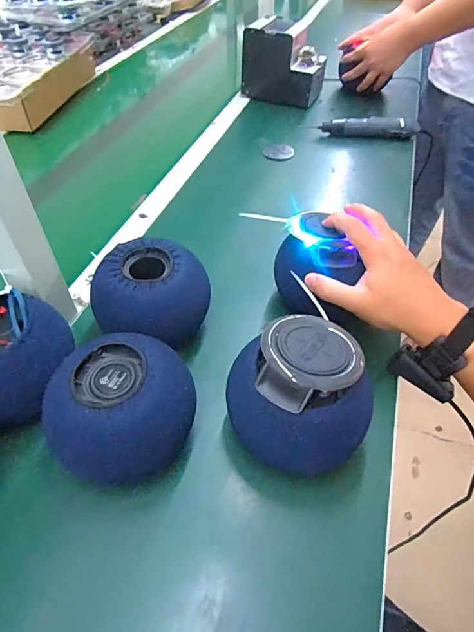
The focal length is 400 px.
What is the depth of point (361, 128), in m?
0.89
